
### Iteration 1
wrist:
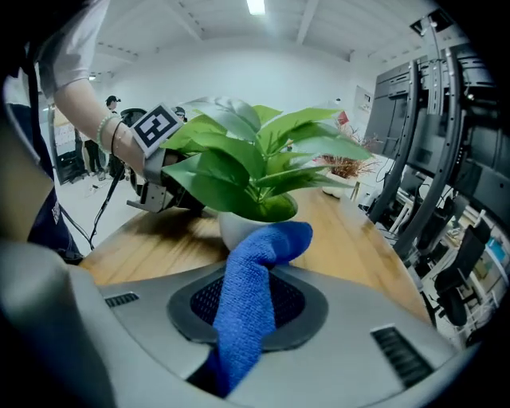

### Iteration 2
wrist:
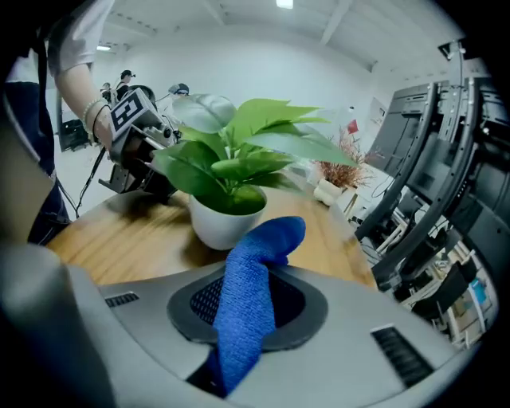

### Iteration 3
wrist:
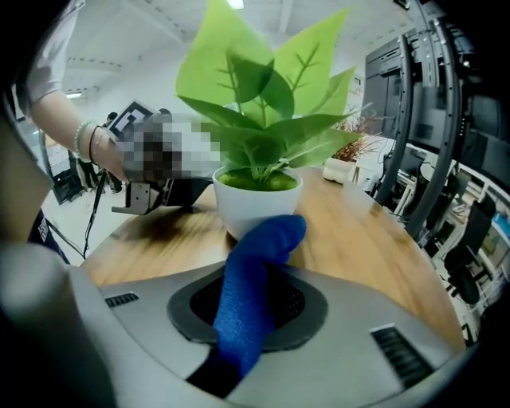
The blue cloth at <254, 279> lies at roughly 7.2 cm from the camera.
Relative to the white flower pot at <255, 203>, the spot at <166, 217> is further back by 7.4 cm.
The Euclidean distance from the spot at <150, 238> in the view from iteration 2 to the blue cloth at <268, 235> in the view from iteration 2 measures 16.9 cm.
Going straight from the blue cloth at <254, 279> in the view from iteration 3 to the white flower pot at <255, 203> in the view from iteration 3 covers 6.5 cm.
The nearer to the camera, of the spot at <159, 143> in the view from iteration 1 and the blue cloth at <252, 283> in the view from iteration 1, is the blue cloth at <252, 283> in the view from iteration 1.
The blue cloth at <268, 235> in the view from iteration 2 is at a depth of 9.7 cm.
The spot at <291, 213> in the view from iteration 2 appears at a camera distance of 31.3 cm.
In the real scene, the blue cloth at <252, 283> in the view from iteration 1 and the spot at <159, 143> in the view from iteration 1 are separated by 17.7 cm, point to point.
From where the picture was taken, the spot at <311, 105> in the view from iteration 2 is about 140.5 cm away.
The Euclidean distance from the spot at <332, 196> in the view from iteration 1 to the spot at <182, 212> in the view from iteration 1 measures 50.8 cm.
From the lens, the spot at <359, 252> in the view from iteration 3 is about 13.6 cm away.
